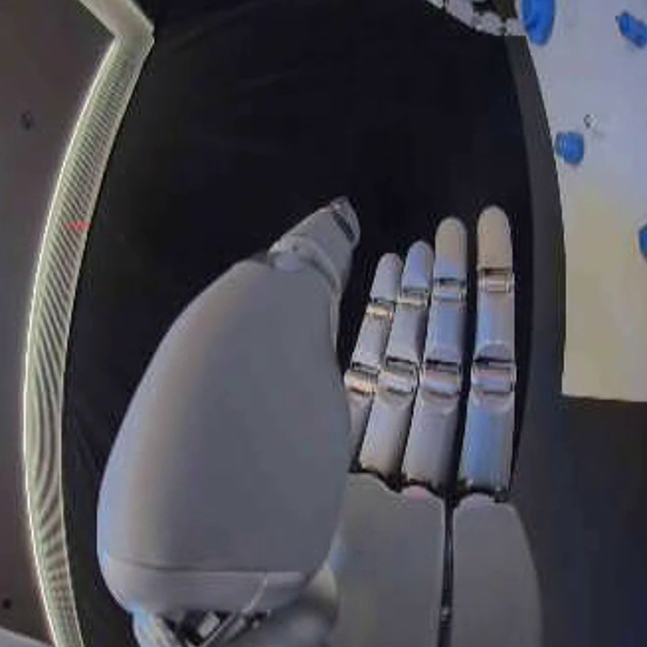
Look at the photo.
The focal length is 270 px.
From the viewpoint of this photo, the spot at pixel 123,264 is 29.2 inches away.
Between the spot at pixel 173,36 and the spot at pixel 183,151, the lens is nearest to the spot at pixel 183,151.
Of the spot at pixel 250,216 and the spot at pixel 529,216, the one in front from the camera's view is the spot at pixel 529,216.
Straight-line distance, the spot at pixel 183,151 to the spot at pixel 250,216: 15.4 inches.
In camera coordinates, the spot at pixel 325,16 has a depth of 24.3 inches.
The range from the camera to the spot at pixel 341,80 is 22.3 inches.
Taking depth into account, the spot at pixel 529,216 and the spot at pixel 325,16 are 30.8 inches apart.
